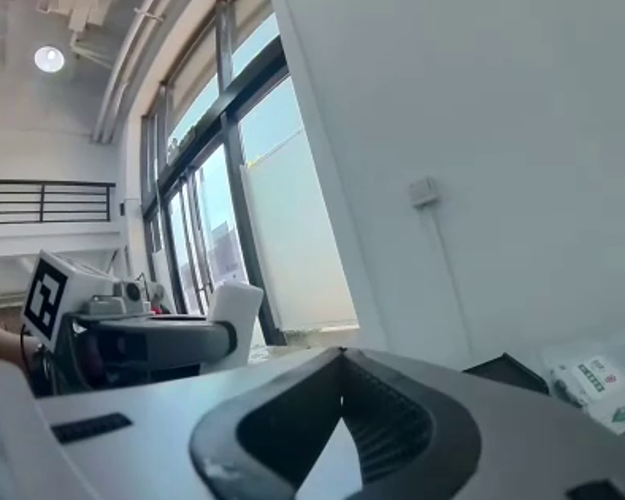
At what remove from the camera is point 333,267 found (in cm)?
133.4

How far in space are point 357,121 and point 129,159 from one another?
13.838 ft

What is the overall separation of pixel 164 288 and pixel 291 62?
9.009 feet

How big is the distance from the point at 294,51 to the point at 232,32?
1.84 meters

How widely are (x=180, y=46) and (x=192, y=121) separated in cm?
155.5

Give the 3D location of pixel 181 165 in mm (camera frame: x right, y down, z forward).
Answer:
(-1442, -888, 2410)

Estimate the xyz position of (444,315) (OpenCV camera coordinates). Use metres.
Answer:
(0.428, 0.220, 0.700)

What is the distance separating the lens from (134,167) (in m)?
3.44

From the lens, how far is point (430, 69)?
632 millimetres

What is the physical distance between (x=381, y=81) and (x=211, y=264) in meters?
2.01

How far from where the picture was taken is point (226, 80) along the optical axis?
186.6 cm

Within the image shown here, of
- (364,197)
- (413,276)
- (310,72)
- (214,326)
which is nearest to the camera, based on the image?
(214,326)

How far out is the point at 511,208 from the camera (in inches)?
21.42

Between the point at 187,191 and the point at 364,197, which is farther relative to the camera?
the point at 187,191

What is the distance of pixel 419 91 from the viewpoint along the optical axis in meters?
0.67

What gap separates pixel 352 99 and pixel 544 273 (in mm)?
908

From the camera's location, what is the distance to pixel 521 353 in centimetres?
54.5

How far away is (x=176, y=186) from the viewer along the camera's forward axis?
8.427 ft

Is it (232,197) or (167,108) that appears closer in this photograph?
(232,197)

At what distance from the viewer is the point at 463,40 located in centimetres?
53.9

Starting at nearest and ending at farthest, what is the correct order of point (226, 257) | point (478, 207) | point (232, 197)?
point (478, 207)
point (232, 197)
point (226, 257)

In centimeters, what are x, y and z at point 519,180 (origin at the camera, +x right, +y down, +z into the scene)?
(59.0, -19.8, 52.0)

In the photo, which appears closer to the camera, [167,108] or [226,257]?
[226,257]
